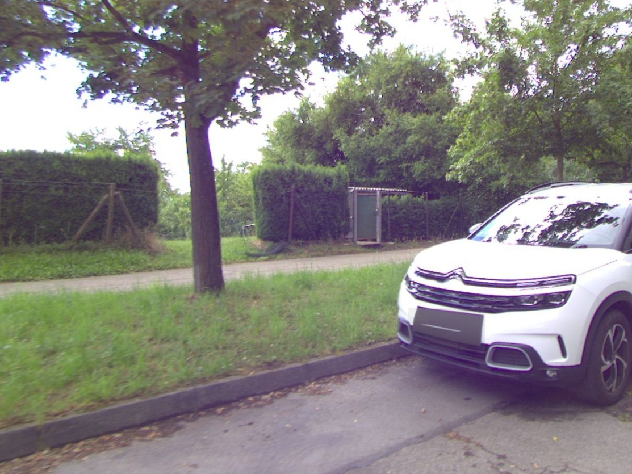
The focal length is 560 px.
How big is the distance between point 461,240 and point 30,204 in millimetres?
11040

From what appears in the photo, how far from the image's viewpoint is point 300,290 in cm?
707

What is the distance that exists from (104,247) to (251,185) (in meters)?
4.65

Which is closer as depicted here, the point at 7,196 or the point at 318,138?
the point at 7,196

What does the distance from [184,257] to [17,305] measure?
811 centimetres

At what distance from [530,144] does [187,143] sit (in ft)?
24.4

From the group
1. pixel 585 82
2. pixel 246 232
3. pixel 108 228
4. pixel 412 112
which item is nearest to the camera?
pixel 585 82

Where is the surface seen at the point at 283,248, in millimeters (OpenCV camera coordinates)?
(-905, 314, 16100)

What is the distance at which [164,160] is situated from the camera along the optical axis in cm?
5770

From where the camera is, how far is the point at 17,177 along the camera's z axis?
12.8 m

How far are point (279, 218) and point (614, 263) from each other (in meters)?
12.8

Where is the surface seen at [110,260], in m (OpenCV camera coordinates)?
(-4.58, 0.49, 13.03)

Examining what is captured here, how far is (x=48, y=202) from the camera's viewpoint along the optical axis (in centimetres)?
1327

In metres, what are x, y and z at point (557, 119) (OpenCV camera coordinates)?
(5.20, -2.43, 11.68)

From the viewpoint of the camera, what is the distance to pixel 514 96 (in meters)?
11.1

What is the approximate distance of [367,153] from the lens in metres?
24.4

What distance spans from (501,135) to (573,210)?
235 inches

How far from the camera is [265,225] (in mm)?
16345

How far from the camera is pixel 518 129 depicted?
12060 mm

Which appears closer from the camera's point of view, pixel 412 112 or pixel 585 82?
pixel 585 82

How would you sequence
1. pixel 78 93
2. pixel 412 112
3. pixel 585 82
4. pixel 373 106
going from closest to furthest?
1. pixel 78 93
2. pixel 585 82
3. pixel 412 112
4. pixel 373 106

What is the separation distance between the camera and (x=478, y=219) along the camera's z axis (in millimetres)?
5830

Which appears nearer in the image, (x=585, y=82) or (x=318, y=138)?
(x=585, y=82)
